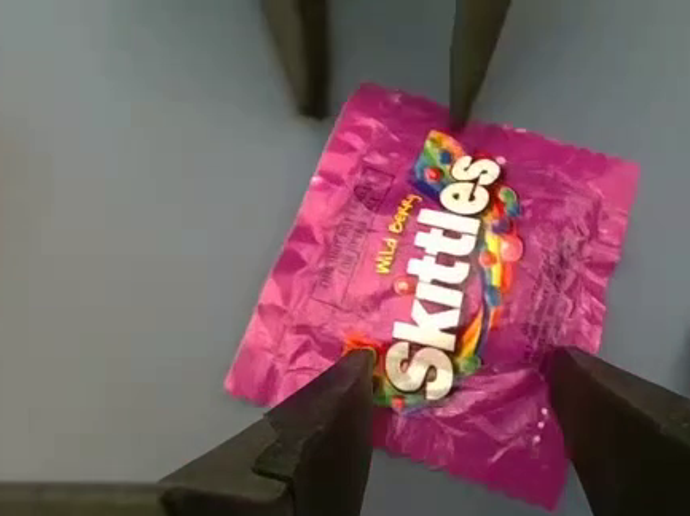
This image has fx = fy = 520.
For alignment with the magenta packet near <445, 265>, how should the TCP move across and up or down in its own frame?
It's 3 mm to the left and 22 mm up.
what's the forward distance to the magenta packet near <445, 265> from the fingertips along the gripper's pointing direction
Looks like 13 mm.
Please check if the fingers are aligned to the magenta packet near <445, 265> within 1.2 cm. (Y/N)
N.
